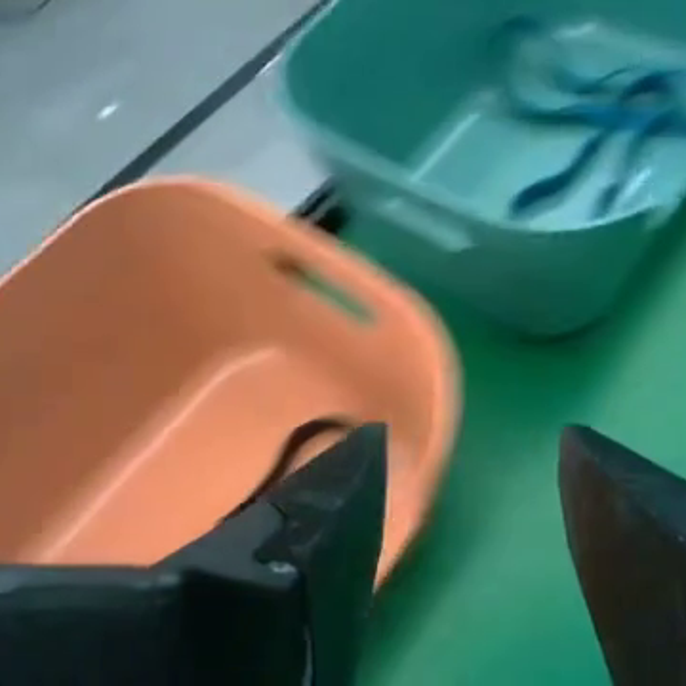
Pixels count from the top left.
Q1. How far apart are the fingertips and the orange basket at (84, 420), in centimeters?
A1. roughly 25.5 centimeters

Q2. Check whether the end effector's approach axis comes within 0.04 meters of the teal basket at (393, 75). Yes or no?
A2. no

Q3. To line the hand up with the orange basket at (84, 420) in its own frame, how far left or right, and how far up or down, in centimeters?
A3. 17.1 centimeters to the left, 7.9 centimeters down

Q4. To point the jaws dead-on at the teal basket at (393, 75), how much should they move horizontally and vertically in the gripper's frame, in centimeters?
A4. 2.3 centimeters to the left, 8.3 centimeters up

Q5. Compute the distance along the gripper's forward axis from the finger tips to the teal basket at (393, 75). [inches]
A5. roughly 11.4 inches

